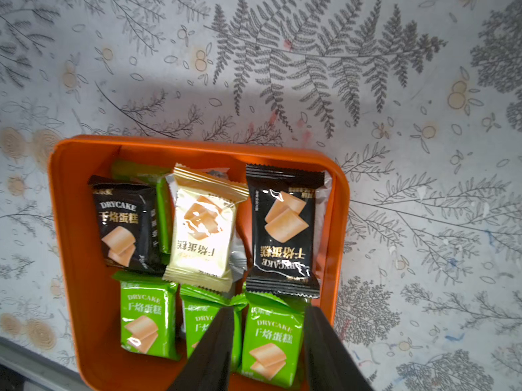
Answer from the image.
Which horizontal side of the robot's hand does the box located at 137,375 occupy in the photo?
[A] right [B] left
[B]
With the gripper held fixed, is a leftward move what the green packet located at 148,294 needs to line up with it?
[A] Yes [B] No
[B]
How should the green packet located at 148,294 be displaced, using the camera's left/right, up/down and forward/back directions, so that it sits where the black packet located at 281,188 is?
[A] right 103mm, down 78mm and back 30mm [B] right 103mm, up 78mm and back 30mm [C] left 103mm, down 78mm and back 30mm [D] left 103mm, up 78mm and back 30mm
[B]
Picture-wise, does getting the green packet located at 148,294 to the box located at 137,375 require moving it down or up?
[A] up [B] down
[B]
